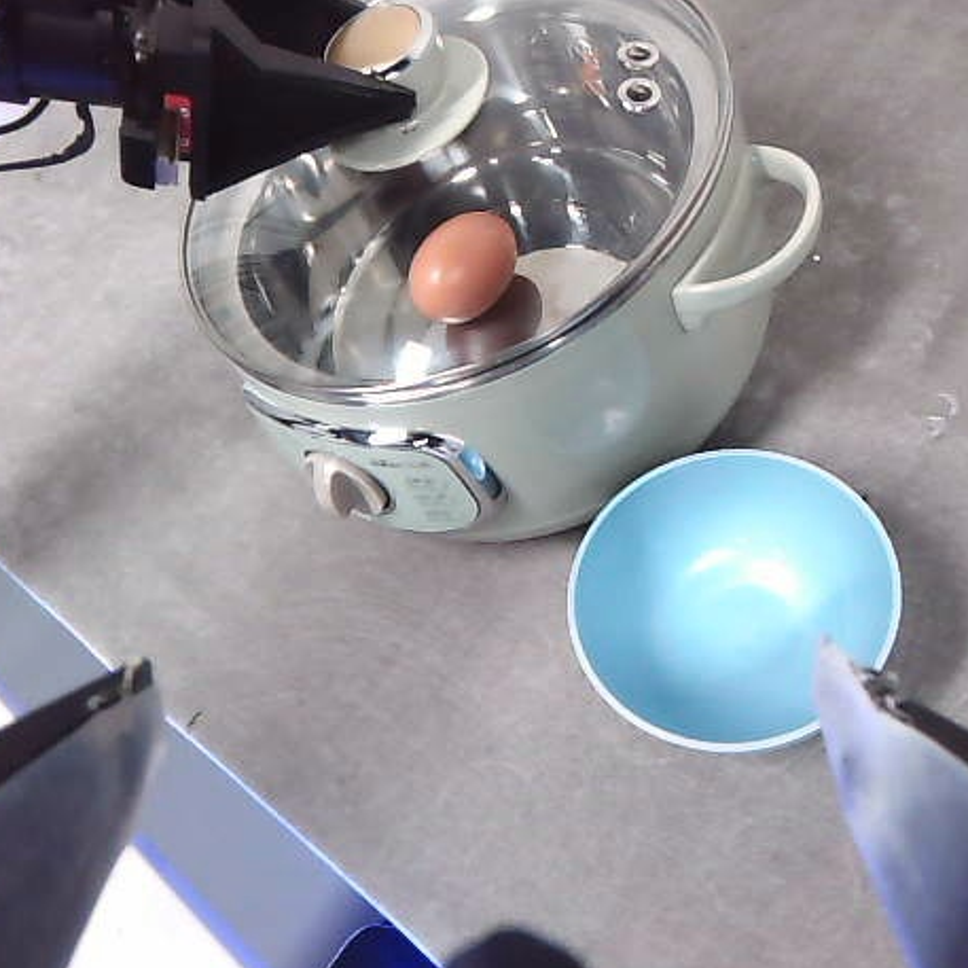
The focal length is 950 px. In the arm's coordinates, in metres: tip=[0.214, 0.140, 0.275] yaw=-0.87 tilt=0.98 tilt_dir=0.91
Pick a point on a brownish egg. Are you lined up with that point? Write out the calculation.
Brownish egg: at (464, 267)
Spot straight below the gripper: (699, 958)
Gap right in the picture ≈ -0.065 m
Gap up in the picture ≈ 0.273 m
Picture right, in the arm's axes = (cos(yaw), sin(yaw)) = (cos(-0.87), sin(-0.87)) = (0.645, -0.764)
Picture up, in the arm's axes = (-sin(yaw), cos(yaw)) = (0.764, 0.645)
Move = gap right × picture right + gap up × picture up = -0.065 × (0.645, -0.764) + 0.273 × (0.764, 0.645) = (0.167, 0.226) m
Goal = tip + move = (0.214, 0.140) + (0.167, 0.226) = (0.381, 0.366) m
Length of the move = √(0.167² + 0.226²) = 0.281 m
Lined up (within 0.02 m)? 0.281 ≥ 0.02, so no
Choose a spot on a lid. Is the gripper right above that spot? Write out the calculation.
Lid: at (587, 189)
Spot straight below the gripper: (699, 958)
Gap right in the picture ≈ -0.011 m
Gap up in the picture ≈ 0.340 m
Picture right, in the arm's axes = (cos(yaw), sin(yaw)) = (cos(-0.87), sin(-0.87)) = (0.645, -0.764)
Picture up, in the arm's axes = (-sin(yaw), cos(yaw)) = (0.764, 0.645)
Move = gap right × picture right + gap up × picture up = -0.011 × (0.645, -0.764) + 0.340 × (0.764, 0.645) = (0.253, 0.228) m
Goal = tip + move = (0.214, 0.140) + (0.253, 0.228) = (0.467, 0.368) m
Length of the move = √(0.253² + 0.228²) = 0.341 m
Lined up (within 0.02 m)? 0.341 ≥ 0.02, so no
